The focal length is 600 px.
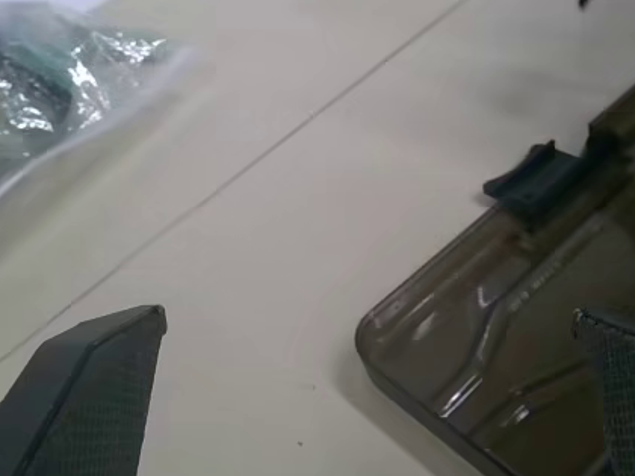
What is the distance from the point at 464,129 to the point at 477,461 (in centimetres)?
15.7

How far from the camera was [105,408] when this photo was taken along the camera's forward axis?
2.91 inches

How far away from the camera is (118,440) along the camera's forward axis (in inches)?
3.04

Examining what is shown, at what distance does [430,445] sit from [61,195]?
0.866 feet

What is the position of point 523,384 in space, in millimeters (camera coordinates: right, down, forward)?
(56, 40, 161)

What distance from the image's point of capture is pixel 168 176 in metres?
0.322

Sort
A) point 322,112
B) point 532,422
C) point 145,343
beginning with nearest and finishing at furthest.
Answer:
point 145,343
point 532,422
point 322,112

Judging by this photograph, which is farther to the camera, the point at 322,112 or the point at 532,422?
the point at 322,112

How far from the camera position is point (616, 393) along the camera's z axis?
88mm

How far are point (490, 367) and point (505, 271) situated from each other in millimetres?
38

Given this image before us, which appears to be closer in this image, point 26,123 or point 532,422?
point 532,422

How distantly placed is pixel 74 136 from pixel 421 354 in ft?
0.778

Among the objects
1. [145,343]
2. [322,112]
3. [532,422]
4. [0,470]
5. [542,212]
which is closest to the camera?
[0,470]

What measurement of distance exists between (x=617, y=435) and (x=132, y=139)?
1.091ft

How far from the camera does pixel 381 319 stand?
0.634ft

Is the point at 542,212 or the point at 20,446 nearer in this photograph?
the point at 20,446

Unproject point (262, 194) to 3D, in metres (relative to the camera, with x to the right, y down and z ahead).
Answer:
(-0.025, -0.020, 0.279)

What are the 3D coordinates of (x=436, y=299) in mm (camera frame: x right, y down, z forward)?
(38, 20, 193)

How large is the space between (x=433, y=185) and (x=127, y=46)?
0.211m

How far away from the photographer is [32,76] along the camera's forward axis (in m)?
0.349

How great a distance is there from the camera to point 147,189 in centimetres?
31.8

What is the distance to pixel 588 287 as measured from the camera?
0.177 meters

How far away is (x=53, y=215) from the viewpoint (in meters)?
0.331
